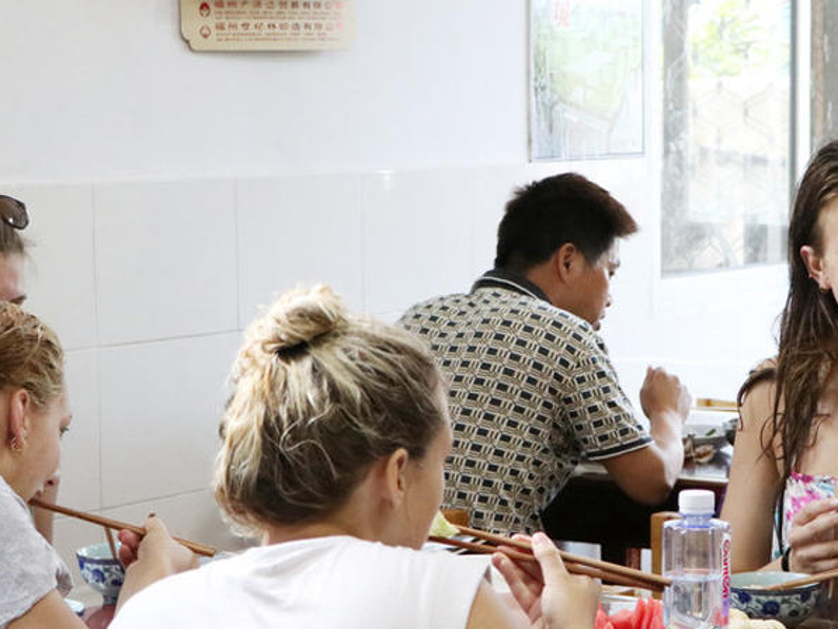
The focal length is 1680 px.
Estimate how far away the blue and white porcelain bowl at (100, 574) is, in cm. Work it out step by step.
Endpoints: (81, 547), (114, 605)
Physical size ≈ 10.1 cm
Size in pixels = √((114 − 81)² + (605 − 547)²) = 67 px
Distance from the camera = focal length × physical size ÷ size in pixels = 1680 × 10.1 ÷ 67 = 253.3 cm
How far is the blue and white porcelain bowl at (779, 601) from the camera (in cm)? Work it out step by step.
Endpoints: (730, 583), (825, 597)
Physical size ≈ 13.0 cm
Size in pixels = √((825 − 730)² + (597 − 583)²) = 96 px
Distance from the camera = focal length × physical size ÷ size in pixels = 1680 × 13.0 ÷ 96 = 227.5 cm
